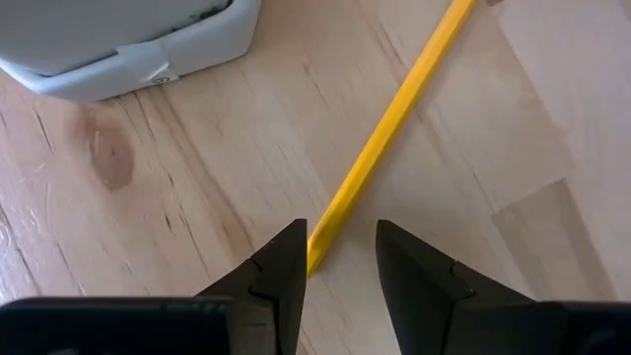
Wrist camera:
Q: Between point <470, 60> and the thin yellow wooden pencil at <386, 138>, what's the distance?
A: 45 millimetres.
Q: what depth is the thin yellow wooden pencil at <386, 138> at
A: 118 millimetres.
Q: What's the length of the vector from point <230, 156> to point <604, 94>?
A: 144 millimetres.
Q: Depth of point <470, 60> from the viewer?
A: 121 millimetres.
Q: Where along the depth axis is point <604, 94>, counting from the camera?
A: 120 millimetres.
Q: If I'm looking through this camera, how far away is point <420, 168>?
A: 120 millimetres.
